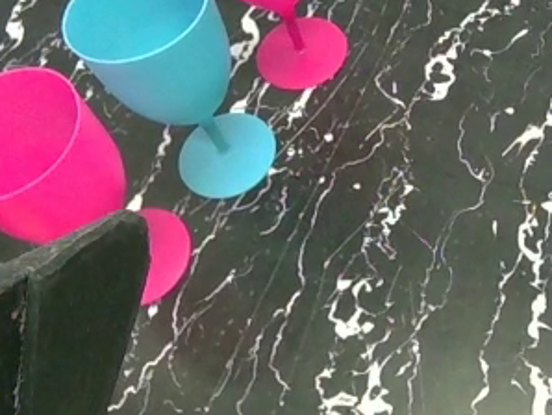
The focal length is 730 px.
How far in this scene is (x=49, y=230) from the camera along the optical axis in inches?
16.45

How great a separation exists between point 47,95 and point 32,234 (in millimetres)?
78

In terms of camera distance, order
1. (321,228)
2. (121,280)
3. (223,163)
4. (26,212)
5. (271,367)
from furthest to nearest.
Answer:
(223,163), (321,228), (271,367), (26,212), (121,280)

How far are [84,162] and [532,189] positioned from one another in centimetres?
28.6

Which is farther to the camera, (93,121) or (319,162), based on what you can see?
(319,162)

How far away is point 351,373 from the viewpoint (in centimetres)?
46.2

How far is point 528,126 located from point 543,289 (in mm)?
124

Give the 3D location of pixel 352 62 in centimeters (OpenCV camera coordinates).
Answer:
(6.1, -11.6, 57.3)

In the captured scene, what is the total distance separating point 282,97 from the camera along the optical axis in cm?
57.4

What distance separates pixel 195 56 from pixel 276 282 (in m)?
0.17

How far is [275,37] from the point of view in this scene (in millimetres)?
603

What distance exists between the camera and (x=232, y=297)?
0.51 meters

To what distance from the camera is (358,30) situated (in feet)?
1.92

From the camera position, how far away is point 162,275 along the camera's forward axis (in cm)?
52.8

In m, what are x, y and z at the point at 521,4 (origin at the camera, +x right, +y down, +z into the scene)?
(0.197, -0.164, 0.557)

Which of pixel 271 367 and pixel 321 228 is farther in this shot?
pixel 321 228

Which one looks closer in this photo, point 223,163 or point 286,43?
point 223,163

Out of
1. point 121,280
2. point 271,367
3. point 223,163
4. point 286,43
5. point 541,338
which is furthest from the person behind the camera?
point 286,43

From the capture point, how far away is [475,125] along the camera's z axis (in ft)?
1.70

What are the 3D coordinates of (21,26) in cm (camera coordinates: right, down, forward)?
(-22.7, -16.4, 68.8)

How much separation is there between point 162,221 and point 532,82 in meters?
0.29

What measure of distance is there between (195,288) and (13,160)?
5.66 inches

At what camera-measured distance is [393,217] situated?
50.1 cm
